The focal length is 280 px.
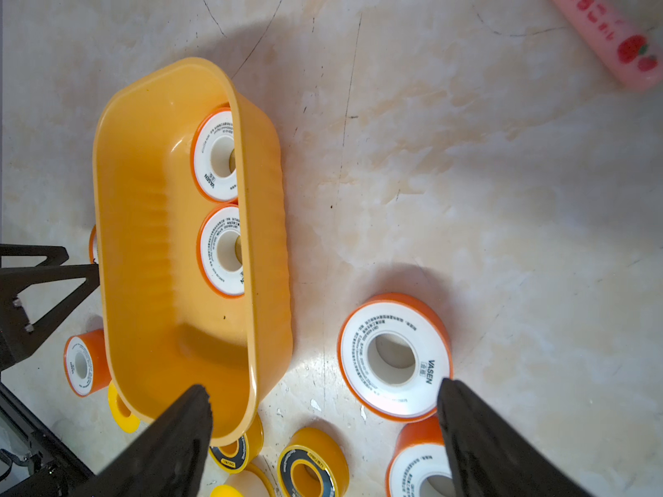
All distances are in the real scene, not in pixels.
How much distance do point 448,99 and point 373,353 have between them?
0.164m

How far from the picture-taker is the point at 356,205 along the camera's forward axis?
20.7 centimetres

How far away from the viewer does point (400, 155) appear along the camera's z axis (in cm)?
19.2

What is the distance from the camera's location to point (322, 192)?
0.714 ft

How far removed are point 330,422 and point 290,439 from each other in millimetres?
40

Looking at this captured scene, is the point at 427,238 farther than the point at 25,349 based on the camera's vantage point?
No

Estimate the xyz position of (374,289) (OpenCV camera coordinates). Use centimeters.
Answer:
(3.1, 2.7, 20.5)

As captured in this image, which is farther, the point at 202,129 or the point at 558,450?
the point at 202,129

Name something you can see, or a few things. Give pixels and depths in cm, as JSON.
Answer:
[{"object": "orange roll", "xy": [395, 356], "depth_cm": 20.0}, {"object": "pink handle", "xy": [613, 47], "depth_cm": 13.6}]

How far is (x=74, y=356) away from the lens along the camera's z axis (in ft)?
1.147

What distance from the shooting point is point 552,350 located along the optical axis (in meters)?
0.164

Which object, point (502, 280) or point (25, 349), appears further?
point (25, 349)

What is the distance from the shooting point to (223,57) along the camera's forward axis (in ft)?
0.826

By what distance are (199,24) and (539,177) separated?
0.315m

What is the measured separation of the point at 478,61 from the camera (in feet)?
0.557

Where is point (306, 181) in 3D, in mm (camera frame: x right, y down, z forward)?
(-21, -51, 223)

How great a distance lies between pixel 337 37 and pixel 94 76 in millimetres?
336

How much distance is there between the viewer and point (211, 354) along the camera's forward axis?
0.275 metres
